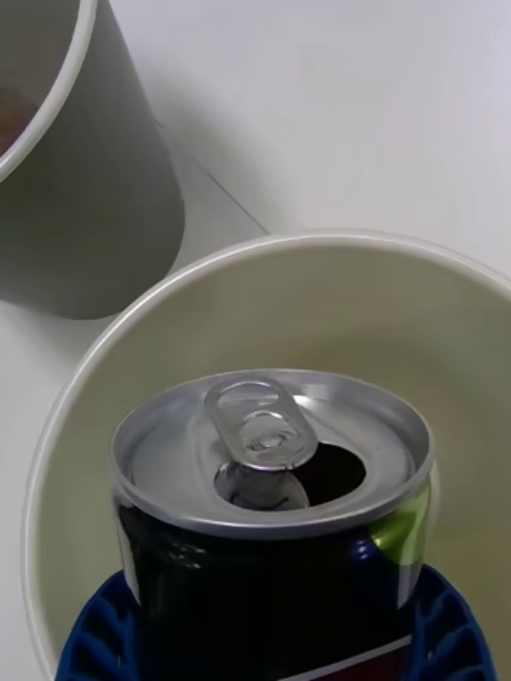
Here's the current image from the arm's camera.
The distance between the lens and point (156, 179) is 36.1 centimetres.
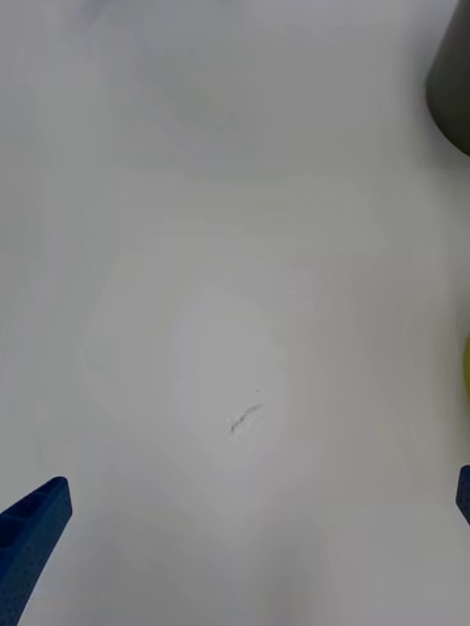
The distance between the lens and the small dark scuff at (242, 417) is 37.6 centimetres.
